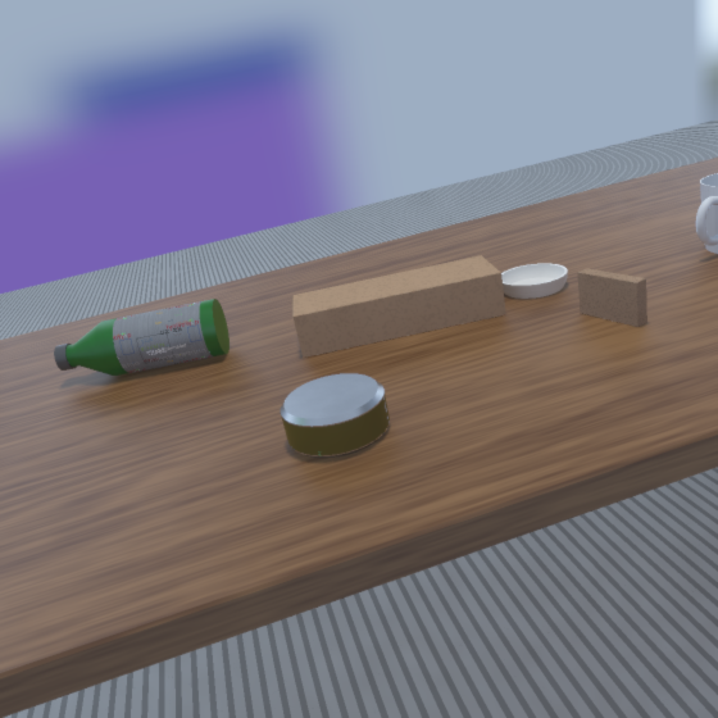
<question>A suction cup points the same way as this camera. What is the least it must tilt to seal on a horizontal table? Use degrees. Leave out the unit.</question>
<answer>68</answer>
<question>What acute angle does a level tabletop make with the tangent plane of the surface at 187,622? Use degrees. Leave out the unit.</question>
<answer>89</answer>
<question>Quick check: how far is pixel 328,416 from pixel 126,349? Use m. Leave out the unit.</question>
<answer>0.34</answer>
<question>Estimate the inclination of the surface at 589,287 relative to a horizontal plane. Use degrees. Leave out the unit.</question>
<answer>90</answer>
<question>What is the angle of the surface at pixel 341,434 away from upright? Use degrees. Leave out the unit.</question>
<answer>0</answer>
